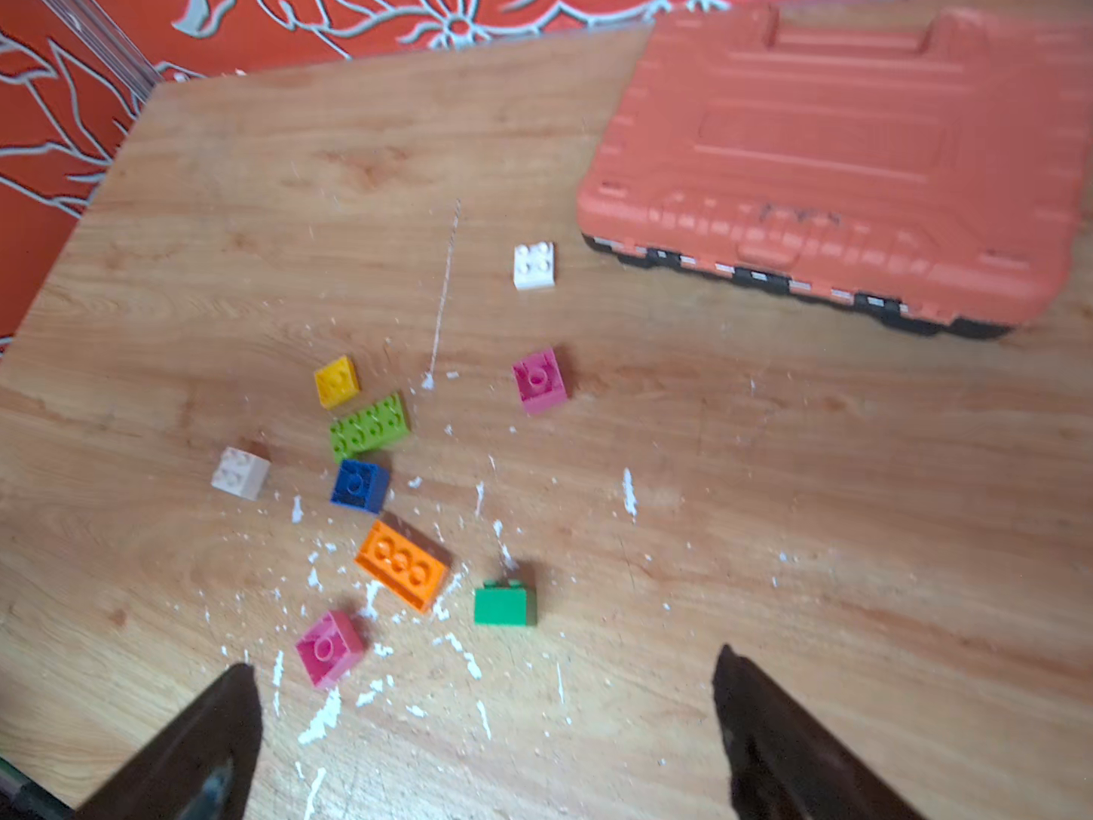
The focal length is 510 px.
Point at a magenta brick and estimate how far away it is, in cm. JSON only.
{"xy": [330, 646], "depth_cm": 34.2}
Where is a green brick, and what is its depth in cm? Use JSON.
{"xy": [375, 426], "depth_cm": 39.6}
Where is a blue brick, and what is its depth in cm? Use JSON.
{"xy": [360, 489], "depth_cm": 36.8}
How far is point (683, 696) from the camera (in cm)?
28.4
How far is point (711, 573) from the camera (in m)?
0.302
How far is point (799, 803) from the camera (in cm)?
7.4
